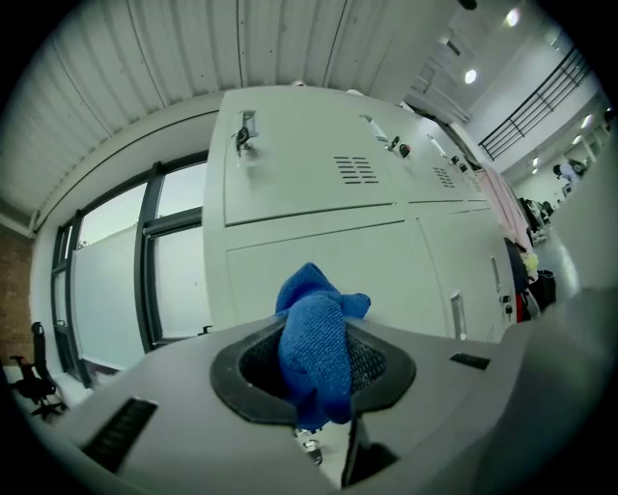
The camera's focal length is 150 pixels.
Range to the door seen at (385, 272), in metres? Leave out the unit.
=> 0.175
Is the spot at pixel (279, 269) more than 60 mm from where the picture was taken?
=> Yes
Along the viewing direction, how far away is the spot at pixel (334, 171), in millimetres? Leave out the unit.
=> 209
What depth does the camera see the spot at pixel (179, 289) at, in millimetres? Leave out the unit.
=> 702
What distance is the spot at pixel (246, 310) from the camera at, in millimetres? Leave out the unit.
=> 138
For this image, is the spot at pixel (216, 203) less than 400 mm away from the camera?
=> Yes
